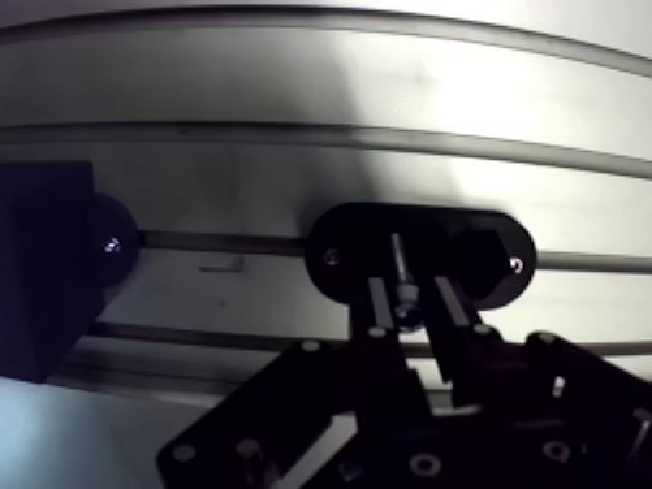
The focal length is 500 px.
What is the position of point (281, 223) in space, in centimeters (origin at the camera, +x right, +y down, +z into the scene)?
(-1.9, -0.9, 21.7)

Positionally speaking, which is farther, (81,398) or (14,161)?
(81,398)

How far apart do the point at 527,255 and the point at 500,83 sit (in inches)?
3.01

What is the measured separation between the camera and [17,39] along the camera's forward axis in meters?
0.191

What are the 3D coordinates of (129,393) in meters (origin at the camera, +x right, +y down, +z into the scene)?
(-0.103, 0.078, 0.239)

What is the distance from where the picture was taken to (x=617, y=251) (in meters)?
0.221

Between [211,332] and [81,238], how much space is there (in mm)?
77

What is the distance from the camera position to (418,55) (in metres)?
0.194

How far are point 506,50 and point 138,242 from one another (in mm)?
185

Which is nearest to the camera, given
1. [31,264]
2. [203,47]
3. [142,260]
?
[31,264]

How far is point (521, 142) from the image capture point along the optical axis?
8.16 inches

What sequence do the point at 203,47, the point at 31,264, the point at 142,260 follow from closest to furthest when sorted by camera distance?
the point at 31,264
the point at 203,47
the point at 142,260

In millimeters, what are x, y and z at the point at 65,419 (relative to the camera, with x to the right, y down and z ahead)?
(-149, 100, 246)

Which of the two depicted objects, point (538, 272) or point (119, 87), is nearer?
point (119, 87)

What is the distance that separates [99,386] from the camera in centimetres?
23.9

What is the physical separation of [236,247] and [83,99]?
0.099 metres

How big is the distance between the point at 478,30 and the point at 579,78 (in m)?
0.051

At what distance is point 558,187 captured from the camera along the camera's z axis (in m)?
0.211

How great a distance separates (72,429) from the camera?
248mm

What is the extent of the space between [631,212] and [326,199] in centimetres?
15.2

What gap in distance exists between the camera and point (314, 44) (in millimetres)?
193

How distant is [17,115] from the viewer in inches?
7.85

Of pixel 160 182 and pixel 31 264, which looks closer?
pixel 31 264
